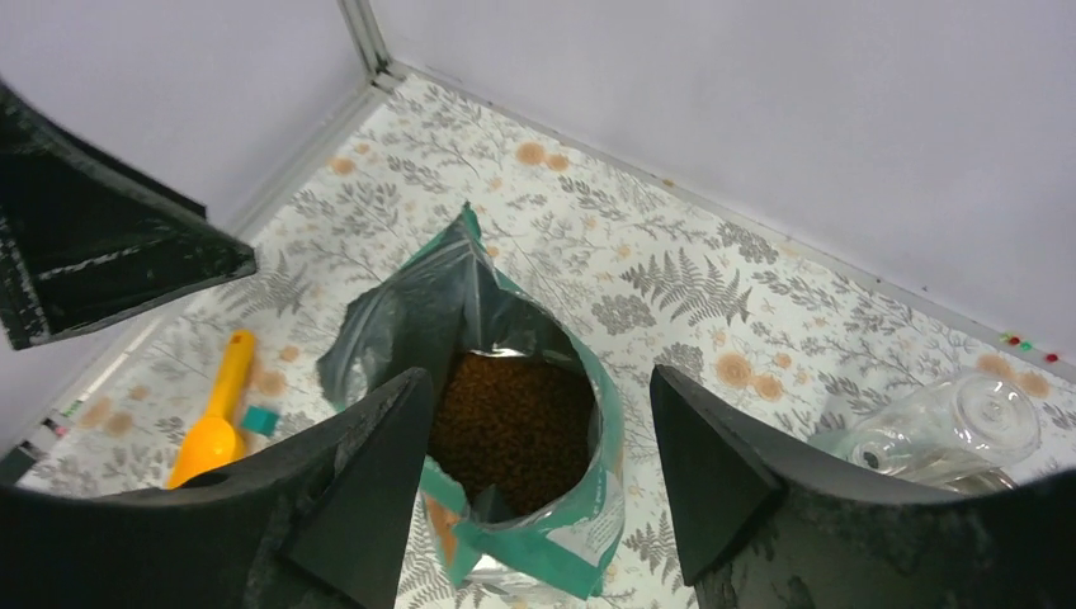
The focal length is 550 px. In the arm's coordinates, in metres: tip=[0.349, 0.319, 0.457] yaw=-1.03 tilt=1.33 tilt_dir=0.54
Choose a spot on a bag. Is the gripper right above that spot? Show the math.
Bag: at (446, 310)
Going straight down, the gripper lands at: (556, 522)
Offset right in the picture ≈ -0.058 m
Offset up in the picture ≈ 0.086 m
Picture right, in the arm's axes = (cos(yaw), sin(yaw)) = (cos(-1.03), sin(-1.03)) = (0.515, -0.857)
Picture up, in the arm's axes = (-sin(yaw), cos(yaw)) = (0.857, 0.515)
Move = offset right × picture right + offset up × picture up = -0.058 × (0.515, -0.857) + 0.086 × (0.857, 0.515) = (0.044, 0.094) m
New position = tip + move = (0.349, 0.319) + (0.044, 0.094) = (0.393, 0.413) m
Length of the move = √(0.044² + 0.094²) = 0.104 m
Lined up (within 0.02 m)? 0.104 ≥ 0.02, so no
